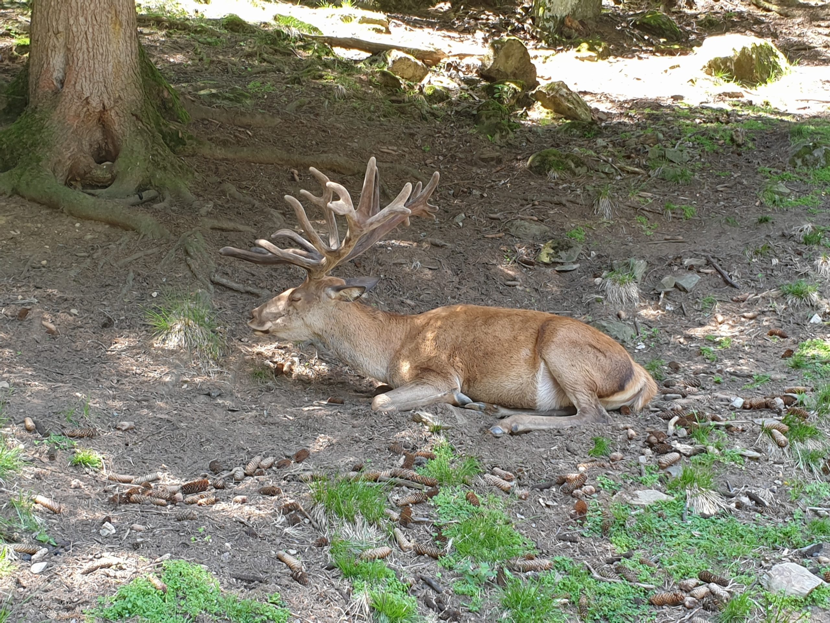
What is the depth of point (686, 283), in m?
8.367
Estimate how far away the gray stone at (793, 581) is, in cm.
399.0
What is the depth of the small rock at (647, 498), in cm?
483.2
